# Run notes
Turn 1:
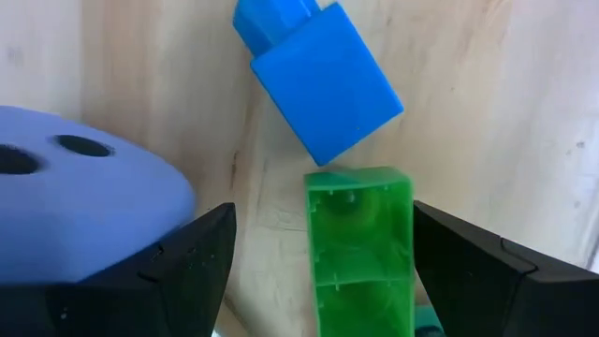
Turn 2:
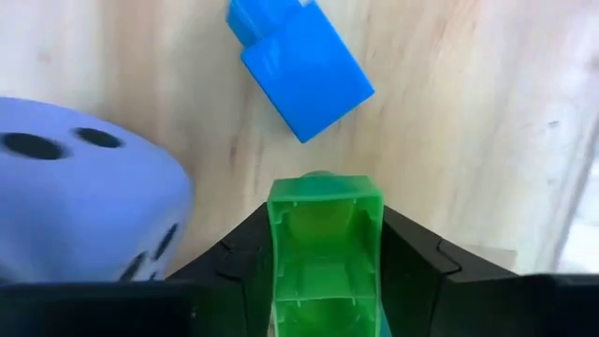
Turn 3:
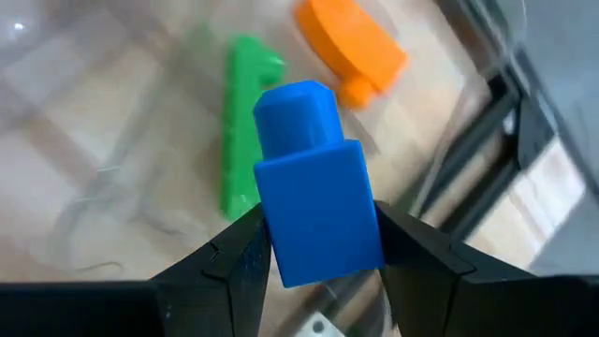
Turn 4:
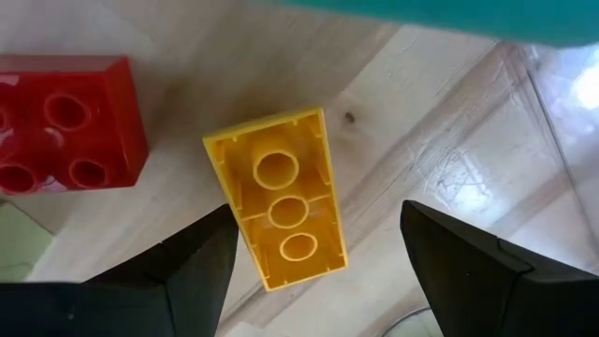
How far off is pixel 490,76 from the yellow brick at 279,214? Around 9.0 cm, point to point.
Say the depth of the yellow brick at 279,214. The yellow brick at 279,214 sits about 9.6 cm away.
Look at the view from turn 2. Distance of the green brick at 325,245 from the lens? The camera is 9.2 cm from the green brick at 325,245.
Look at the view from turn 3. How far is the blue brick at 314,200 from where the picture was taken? Around 8.6 cm.
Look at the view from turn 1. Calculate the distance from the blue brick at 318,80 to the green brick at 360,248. Roughly 5.4 cm.
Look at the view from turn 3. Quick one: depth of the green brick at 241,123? 20.6 cm.
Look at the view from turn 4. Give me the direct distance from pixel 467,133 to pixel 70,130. Somewhere around 13.0 cm.
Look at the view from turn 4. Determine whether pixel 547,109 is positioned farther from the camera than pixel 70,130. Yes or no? Yes
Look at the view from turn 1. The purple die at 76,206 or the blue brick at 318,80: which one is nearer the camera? The nearer one is the purple die.
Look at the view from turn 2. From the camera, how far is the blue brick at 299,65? 10.3 cm or so.
